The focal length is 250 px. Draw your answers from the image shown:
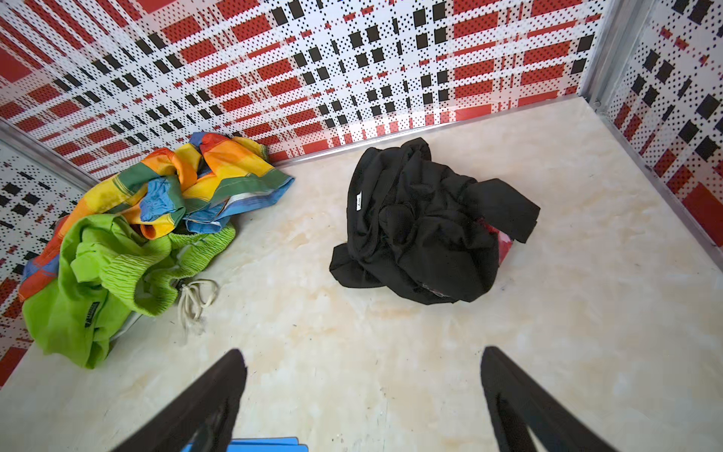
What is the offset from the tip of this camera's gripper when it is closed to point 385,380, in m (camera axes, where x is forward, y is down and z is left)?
(0.201, 0.124, -0.024)

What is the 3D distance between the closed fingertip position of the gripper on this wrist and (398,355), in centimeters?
23.8

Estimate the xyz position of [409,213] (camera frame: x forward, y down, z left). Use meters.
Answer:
(0.340, -0.009, -0.059)

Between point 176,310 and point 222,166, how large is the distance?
0.26 m

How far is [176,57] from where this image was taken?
18.26 inches

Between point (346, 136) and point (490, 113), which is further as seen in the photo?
point (346, 136)

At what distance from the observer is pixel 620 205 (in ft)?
1.05

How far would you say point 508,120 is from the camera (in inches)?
18.01

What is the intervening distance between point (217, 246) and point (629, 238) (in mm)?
620

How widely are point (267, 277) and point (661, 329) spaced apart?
493 mm

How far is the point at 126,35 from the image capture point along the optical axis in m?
0.43

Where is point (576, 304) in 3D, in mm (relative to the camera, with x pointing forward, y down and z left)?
(279, 86, -233)

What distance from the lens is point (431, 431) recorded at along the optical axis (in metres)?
0.26

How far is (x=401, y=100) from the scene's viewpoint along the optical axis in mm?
523

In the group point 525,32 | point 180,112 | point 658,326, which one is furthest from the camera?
point 180,112

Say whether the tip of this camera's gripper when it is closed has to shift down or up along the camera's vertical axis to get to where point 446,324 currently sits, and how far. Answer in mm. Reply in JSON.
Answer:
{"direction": "down", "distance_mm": 67}

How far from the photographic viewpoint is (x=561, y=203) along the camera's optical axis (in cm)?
34.5

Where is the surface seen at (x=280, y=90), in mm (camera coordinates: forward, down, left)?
(514, -249, 173)

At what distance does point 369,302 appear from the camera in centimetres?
35.3

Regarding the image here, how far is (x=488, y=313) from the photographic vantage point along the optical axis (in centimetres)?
30.1

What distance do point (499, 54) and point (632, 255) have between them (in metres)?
0.35

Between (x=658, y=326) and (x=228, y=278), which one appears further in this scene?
(x=228, y=278)

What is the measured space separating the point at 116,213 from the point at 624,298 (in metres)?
0.74

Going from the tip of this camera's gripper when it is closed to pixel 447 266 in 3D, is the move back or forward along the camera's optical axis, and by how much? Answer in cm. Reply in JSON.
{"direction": "forward", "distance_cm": 19.0}

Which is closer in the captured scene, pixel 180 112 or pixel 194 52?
pixel 194 52

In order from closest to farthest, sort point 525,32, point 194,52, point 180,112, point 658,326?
point 658,326
point 525,32
point 194,52
point 180,112

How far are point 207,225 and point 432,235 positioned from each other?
1.304 ft
